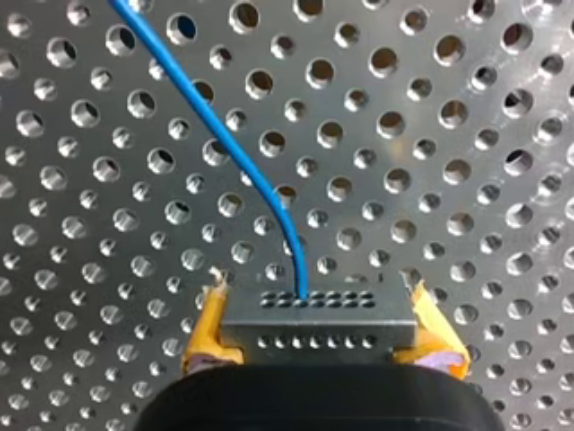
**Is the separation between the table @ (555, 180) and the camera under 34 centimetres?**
yes

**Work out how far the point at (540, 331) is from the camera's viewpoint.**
21.0 centimetres

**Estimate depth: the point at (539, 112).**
17.3 centimetres

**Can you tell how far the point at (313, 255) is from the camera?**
20.3 centimetres

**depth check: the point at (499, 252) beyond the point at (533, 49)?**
yes

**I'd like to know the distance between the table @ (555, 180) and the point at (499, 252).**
3.2 centimetres

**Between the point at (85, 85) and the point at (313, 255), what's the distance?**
9.8 centimetres

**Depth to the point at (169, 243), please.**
20.6 centimetres

